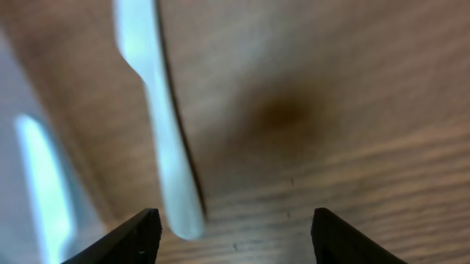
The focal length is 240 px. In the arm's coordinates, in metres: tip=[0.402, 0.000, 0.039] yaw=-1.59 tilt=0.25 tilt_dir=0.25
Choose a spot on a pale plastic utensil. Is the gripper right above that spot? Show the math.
Pale plastic utensil: at (136, 12)
Going straight down, the gripper lands at: (238, 177)
Offset right in the image ≈ -0.056 m
Offset up in the image ≈ 0.091 m
Image right, in the arm's axes = (cos(yaw), sin(yaw)) = (cos(-1.59), sin(-1.59)) = (-0.019, -1.000)
Image up, in the arm's axes = (-sin(yaw), cos(yaw)) = (1.000, -0.019)
Move = offset right × image right + offset up × image up = -0.056 × (-0.019, -1.000) + 0.091 × (1.000, -0.019) = (0.092, 0.054) m
New position = tip + move = (0.402, 0.000) + (0.092, 0.054) = (0.494, 0.054) m
Length of the move = √(0.092² + 0.054²) = 0.107 m
Lined up (within 0.02 m)? 0.107 ≥ 0.02, so no
